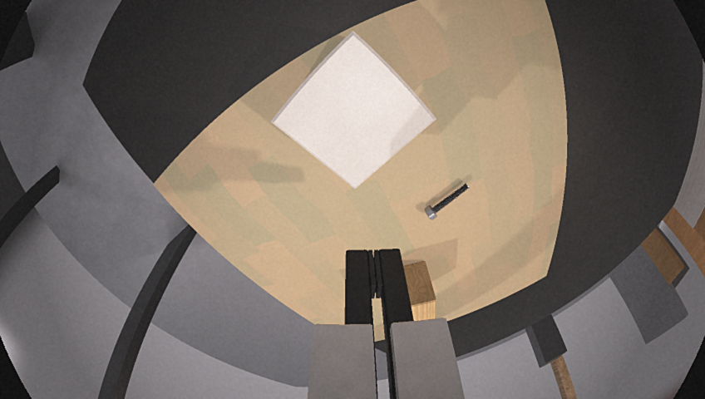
1. Using depth, how far is the block seen at (353, 111) from the bolt seen at (444, 202)?
A: 0.055 m
B: 0.115 m
B: 0.115 m
2. Depth of the block seen at (353, 111) from the viewer?
A: 0.136 m
B: 0.091 m
C: 0.205 m
B: 0.091 m
3. i need the depth for the bolt seen at (444, 202)
A: 0.284 m
B: 0.173 m
B: 0.173 m
4. Is the camera closer to point (528, 186) than to point (174, 110)?
A: Yes
B: No
B: No
5. Can you estimate how far point (166, 36) is from point (282, 9)?
A: 0.037 m
B: 0.057 m
C: 0.086 m
C: 0.086 m
